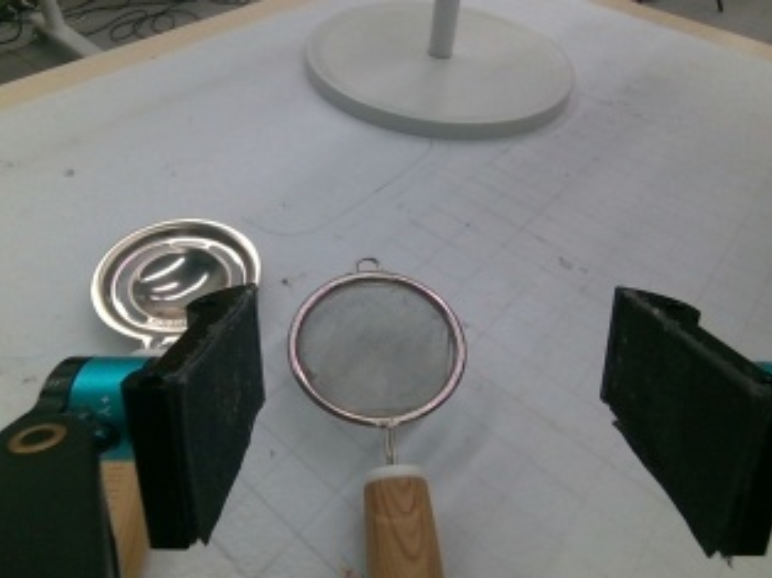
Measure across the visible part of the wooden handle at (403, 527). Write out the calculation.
Physical span ~ 2.0 cm
Endpoints: (368, 530), (435, 526)
Apparent span = sqrt((435 - 368)**2 + (530 - 526)**2) = 67 px
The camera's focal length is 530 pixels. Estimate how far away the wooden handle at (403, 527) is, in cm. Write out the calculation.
Distance from the camera = focal length * physical span / apparent span = 530 * 2.0 / 67 = 15.8 cm
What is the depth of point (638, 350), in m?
0.093
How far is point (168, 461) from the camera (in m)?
0.070
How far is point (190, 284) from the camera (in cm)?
24.0
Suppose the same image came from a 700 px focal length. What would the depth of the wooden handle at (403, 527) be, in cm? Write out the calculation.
Distance from the camera = focal length * physical span / apparent span = 700 * 2.0 / 67 = 20.9 cm
